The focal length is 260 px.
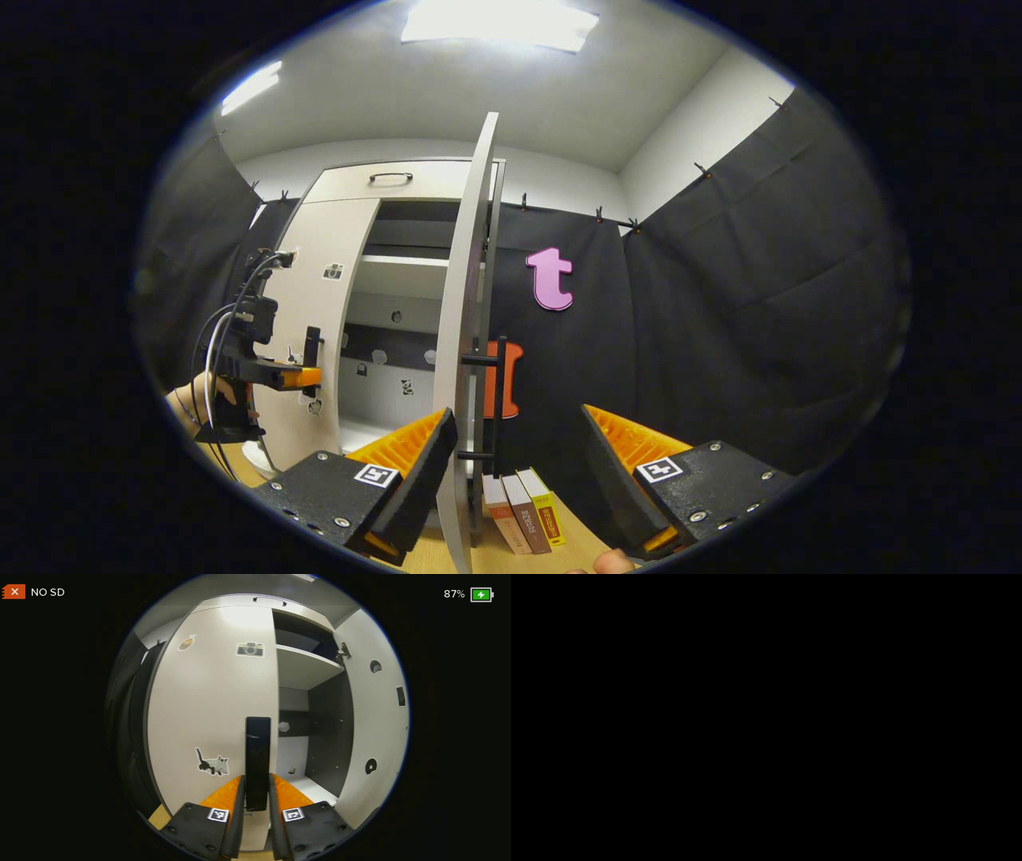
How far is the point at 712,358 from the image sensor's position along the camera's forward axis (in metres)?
0.507

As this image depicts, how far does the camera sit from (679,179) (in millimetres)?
1125

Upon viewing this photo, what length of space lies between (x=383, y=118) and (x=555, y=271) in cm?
193.5

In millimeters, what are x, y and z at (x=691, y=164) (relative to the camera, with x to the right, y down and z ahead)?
(1025, -846, 1008)

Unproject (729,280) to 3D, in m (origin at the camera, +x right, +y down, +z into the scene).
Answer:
(0.584, -0.040, 0.498)

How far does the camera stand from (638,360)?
30.89 inches

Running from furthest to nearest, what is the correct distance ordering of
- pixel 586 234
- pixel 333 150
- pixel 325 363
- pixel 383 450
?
pixel 333 150 > pixel 586 234 > pixel 325 363 > pixel 383 450

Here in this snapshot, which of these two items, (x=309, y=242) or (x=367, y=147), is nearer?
(x=309, y=242)

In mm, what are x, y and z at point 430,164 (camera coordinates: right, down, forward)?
(-155, -281, 410)

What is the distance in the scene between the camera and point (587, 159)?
6.004 feet

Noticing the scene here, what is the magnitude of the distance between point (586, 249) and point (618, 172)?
1637 mm

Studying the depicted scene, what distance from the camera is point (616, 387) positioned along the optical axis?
0.720m

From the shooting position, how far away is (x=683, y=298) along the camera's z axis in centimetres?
67.0

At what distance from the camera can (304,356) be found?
23.7 centimetres

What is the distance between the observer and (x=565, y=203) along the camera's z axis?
1657 mm

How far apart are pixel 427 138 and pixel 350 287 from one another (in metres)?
2.034

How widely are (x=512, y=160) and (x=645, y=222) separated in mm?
1283

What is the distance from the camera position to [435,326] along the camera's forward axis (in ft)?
2.039

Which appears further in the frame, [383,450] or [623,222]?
[623,222]

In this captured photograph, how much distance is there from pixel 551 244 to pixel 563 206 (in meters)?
0.909

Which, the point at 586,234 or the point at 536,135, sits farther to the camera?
the point at 536,135

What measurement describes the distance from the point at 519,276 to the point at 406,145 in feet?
5.688

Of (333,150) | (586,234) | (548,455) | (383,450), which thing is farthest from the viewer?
(333,150)
